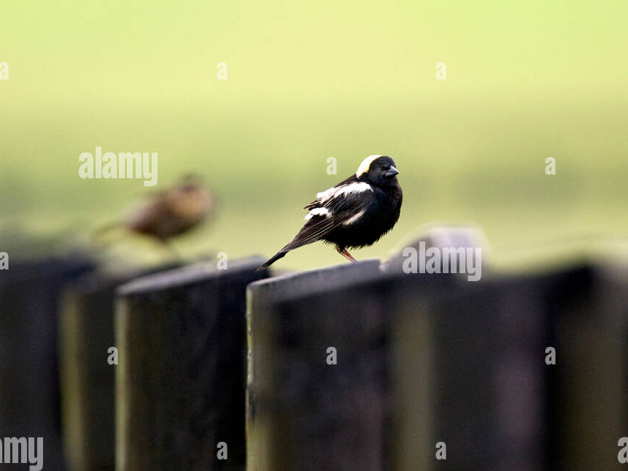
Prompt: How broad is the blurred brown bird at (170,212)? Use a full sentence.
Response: The true width of the blurred brown bird at (170,212) is 1.9 inches.

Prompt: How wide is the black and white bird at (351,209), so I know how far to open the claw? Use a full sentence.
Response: The black and white bird at (351,209) has a width of 2.5 inches.

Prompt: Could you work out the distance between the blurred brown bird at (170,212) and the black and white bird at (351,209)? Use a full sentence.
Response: A straight line from the blurred brown bird at (170,212) to the black and white bird at (351,209) would be 9.8 inches long.

